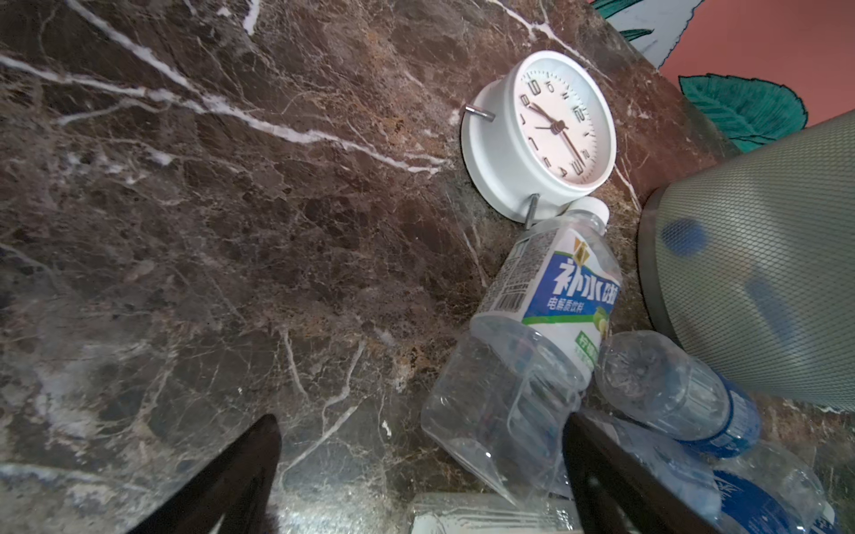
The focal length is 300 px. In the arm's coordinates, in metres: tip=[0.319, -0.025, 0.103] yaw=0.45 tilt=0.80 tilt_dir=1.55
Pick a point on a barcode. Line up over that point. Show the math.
Barcode: at (512, 299)
Where the gripper would land: (349, 385)
Error right in the picture: about 0.084 m
Error up in the picture: about 0.046 m
Picture right, in the arm's axes = (cos(yaw), sin(yaw)) = (cos(0.45), sin(0.45)) = (0.900, 0.435)
Picture up, in the arm's axes = (-sin(yaw), cos(yaw)) = (-0.435, 0.900)
Move = error right * picture right + error up * picture up = 0.084 * (0.900, 0.435) + 0.046 * (-0.435, 0.900) = (0.056, 0.078) m
New position = tip + move = (0.319, -0.025) + (0.056, 0.078) = (0.375, 0.053) m
Distance to move = sqrt(0.056^2 + 0.078^2) = 0.096 m
Lined up before the move (within 0.02 m)? 0.096 >= 0.02, so no
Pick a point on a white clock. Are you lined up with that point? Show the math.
White clock: at (539, 130)
Where the gripper would land: (349, 385)
Error right in the picture: about 0.116 m
Error up in the picture: about 0.159 m
Picture right, in the arm's axes = (cos(yaw), sin(yaw)) = (cos(0.45), sin(0.45)) = (0.900, 0.435)
Picture up, in the arm's axes = (-sin(yaw), cos(yaw)) = (-0.435, 0.900)
Move = error right * picture right + error up * picture up = 0.116 * (0.900, 0.435) + 0.159 * (-0.435, 0.900) = (0.035, 0.194) m
New position = tip + move = (0.319, -0.025) + (0.035, 0.194) = (0.354, 0.169) m
Distance to move = sqrt(0.035^2 + 0.194^2) = 0.197 m
Lined up (within 0.02 m)? 0.197 >= 0.02, so no
